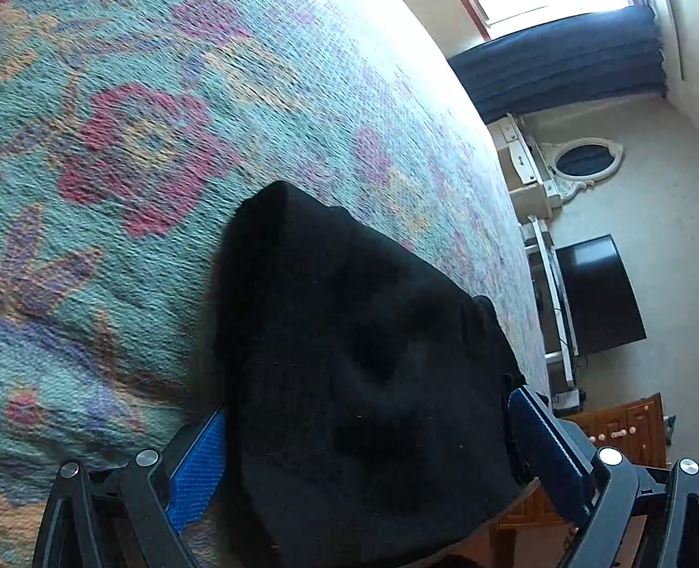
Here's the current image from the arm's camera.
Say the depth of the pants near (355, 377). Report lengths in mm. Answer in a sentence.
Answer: I'd estimate 138 mm.
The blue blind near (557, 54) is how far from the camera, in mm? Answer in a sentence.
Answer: That's 2177 mm.
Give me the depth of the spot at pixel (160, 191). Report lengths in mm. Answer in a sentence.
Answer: It's about 113 mm away.
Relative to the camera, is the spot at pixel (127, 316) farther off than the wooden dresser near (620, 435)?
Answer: no
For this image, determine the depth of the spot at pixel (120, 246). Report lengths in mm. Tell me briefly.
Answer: Somewhere near 95 mm.
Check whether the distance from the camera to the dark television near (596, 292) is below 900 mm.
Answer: no
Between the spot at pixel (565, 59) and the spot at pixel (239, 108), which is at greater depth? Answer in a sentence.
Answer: The spot at pixel (565, 59) is further.
